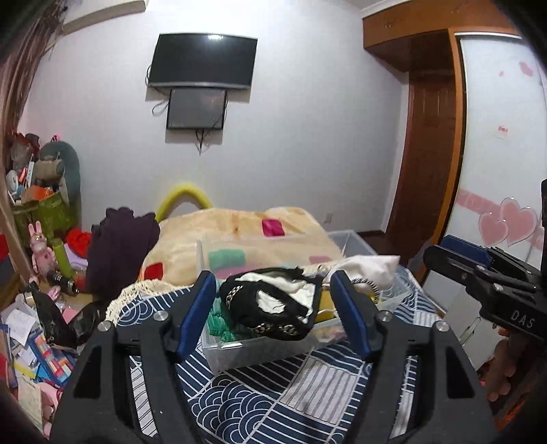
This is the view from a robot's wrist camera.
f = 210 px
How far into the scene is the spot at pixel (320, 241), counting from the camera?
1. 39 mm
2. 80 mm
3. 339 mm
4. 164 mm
3. 339 mm
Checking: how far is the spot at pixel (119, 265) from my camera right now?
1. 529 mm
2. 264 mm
1. 529 mm
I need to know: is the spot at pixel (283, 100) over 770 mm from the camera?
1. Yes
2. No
1. Yes
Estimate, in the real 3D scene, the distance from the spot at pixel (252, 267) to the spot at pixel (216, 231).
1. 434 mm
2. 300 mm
1. 434 mm
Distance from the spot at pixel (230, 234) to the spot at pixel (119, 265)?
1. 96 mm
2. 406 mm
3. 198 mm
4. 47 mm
2. 406 mm
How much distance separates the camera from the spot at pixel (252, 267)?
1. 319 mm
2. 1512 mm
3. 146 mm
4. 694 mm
1. 319 mm
